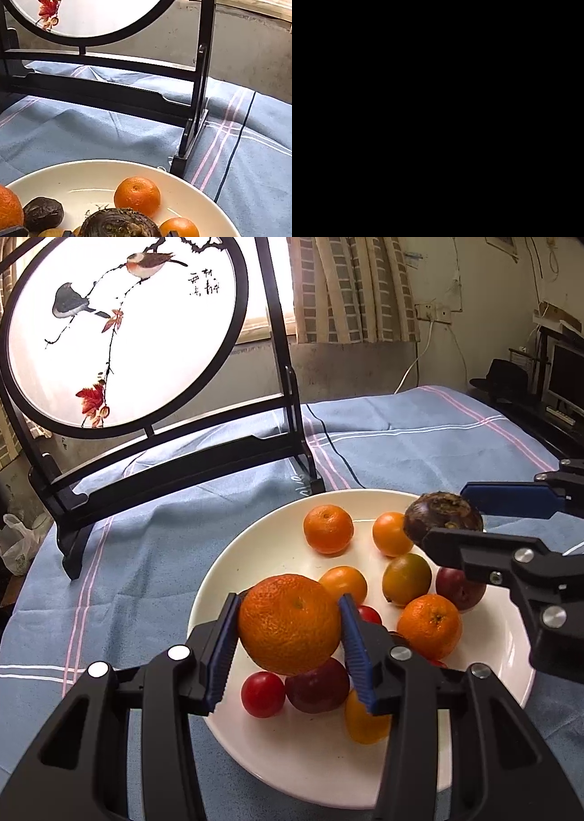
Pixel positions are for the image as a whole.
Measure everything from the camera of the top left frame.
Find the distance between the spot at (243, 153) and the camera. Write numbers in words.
thirty-six centimetres
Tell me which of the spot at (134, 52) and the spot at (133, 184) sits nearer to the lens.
the spot at (133, 184)
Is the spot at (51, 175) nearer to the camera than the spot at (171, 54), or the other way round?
the spot at (51, 175)
